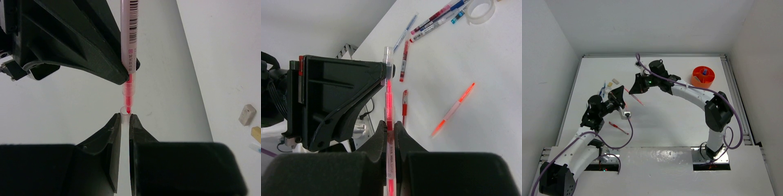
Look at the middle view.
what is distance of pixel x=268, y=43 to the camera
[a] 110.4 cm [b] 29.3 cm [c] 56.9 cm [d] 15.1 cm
c
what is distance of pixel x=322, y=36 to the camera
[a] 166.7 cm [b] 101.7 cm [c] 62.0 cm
c
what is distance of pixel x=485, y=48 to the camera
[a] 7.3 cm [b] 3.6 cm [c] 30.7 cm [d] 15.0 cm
c
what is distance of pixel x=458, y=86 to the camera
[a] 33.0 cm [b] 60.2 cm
a
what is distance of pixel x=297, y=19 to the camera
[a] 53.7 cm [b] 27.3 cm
a
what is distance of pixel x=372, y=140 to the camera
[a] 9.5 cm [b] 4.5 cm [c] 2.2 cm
a
